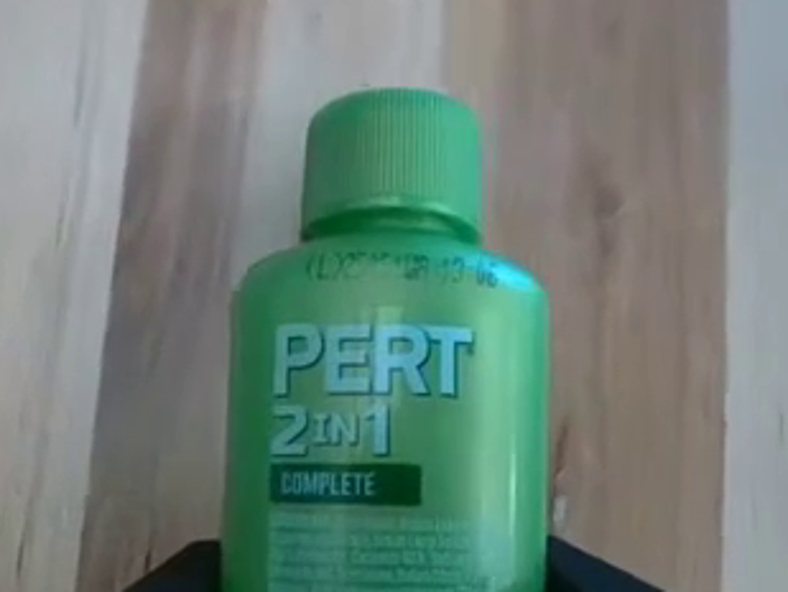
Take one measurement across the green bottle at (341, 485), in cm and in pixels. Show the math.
Actual size ≈ 3.5 cm
Endpoints: (229, 483), (548, 491)
Apparent size = √((548 - 229)² + (491 - 483)²) = 319 px
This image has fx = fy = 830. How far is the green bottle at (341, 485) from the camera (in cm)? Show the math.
Depth = focal length · actual size / apparent size = 830 · 3.5 / 319 = 9.1 cm
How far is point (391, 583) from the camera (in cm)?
8.3
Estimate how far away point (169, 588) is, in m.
0.087
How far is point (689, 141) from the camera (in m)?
0.120
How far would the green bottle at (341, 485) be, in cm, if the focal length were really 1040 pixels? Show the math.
Depth = focal length · actual size / apparent size = 1040 · 3.5 / 319 = 11.4 cm
